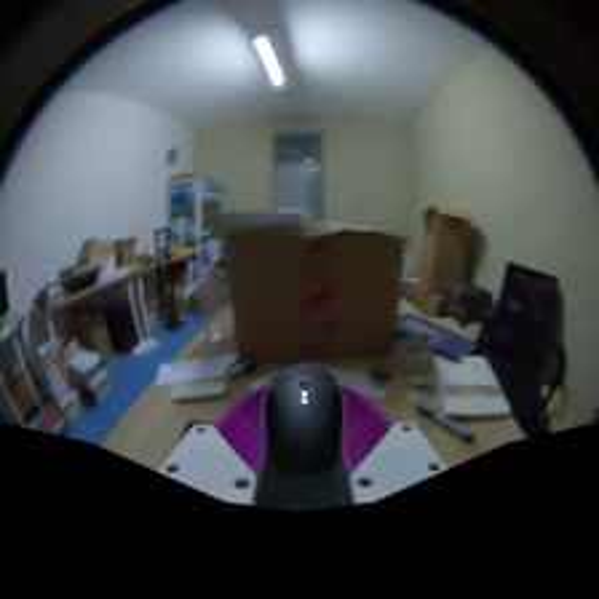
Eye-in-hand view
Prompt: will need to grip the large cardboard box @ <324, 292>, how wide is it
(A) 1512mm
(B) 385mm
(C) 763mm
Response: (B) 385mm

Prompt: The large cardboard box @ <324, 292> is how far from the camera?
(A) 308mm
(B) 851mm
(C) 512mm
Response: (C) 512mm

